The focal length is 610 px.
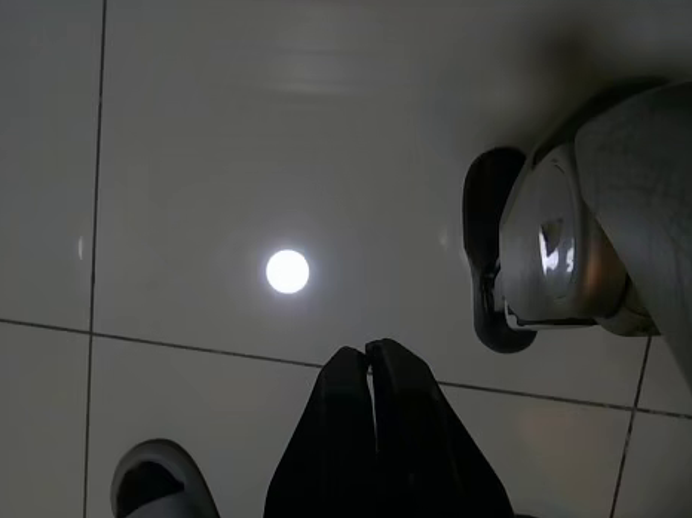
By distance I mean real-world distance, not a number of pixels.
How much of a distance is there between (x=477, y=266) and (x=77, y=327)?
0.424 metres

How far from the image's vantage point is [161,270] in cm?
62.6

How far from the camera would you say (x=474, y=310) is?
23.16 inches

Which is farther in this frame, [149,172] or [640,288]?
[149,172]

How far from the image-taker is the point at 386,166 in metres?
0.594

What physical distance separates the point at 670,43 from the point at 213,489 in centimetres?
62.4

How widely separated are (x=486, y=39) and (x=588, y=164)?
406mm

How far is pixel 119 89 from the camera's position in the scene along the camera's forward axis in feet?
1.995

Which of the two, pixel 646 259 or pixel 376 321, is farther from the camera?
pixel 376 321

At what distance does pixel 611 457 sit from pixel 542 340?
0.450 ft

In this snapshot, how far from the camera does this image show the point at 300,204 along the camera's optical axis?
0.607m

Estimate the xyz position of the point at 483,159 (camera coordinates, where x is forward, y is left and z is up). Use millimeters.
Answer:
(563, -125, 90)

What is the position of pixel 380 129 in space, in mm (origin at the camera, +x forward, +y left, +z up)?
(590, -33, 124)

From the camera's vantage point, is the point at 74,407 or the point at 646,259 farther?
the point at 74,407

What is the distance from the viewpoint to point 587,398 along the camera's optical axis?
0.601 m

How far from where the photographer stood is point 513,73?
0.571 m

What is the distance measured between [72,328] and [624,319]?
1.884 feet

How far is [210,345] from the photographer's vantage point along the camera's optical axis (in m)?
0.629

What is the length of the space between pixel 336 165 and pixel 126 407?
1.138ft

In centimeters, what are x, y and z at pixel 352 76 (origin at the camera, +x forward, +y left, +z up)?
(58.5, -0.6, 17.5)

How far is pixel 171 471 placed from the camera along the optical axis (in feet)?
2.066
